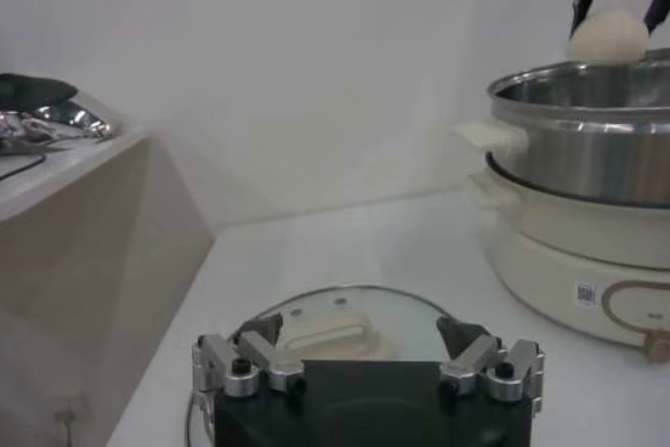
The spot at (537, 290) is 3.5 centimeters above the counter.
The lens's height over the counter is 30.4 centimeters.
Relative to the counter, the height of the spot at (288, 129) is 15.8 centimeters.
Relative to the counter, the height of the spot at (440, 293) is 0.0 centimeters.
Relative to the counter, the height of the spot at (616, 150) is 18.8 centimeters.
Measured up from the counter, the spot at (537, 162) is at 16.9 centimeters.
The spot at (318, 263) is 0.0 centimeters above the counter.
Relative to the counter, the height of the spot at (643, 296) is 6.5 centimeters.
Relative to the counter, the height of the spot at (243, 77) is 25.0 centimeters.
